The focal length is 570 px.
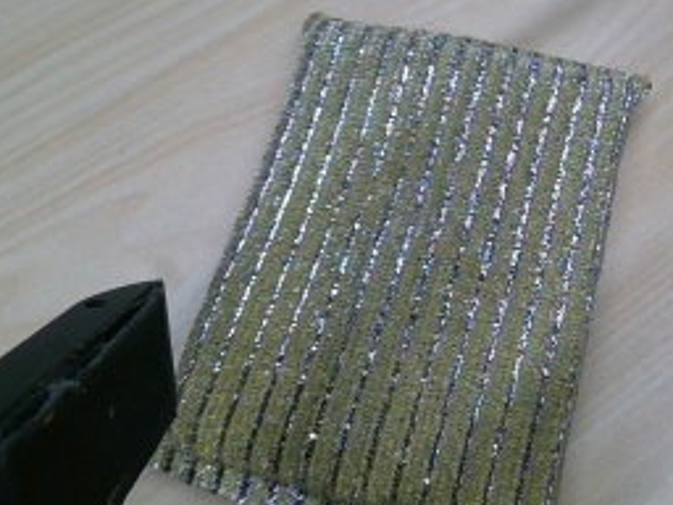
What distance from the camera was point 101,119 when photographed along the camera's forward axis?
17.4 cm

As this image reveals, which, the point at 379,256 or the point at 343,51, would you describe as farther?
the point at 343,51

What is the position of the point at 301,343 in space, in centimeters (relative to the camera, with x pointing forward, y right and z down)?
(14.0, -0.8, 2.2)

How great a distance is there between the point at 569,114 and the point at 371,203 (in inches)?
2.35

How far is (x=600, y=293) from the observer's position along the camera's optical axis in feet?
0.449

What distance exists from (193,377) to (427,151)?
0.084 meters

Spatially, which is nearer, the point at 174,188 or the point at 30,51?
the point at 174,188

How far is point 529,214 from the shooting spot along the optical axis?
0.473ft

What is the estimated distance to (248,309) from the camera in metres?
0.146

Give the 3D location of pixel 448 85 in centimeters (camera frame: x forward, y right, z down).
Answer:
(16.0, 3.2, -4.7)

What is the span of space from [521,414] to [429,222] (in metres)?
0.053

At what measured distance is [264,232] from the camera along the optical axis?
0.504 ft

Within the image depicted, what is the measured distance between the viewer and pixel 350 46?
0.169 metres

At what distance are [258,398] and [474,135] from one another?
0.088 metres

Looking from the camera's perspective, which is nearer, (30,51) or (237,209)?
(237,209)

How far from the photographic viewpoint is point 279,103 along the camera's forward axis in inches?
6.60

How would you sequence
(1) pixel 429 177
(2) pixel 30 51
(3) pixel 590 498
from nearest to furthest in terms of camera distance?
(3) pixel 590 498 → (1) pixel 429 177 → (2) pixel 30 51

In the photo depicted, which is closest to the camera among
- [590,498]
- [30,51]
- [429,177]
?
[590,498]

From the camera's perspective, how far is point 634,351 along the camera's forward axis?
0.131 metres

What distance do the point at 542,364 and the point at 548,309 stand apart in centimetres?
1.4

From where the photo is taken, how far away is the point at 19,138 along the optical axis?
0.579 feet

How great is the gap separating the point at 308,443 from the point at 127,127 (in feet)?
0.342

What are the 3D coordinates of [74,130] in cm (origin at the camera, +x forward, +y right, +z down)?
(17.5, -7.5, -3.5)
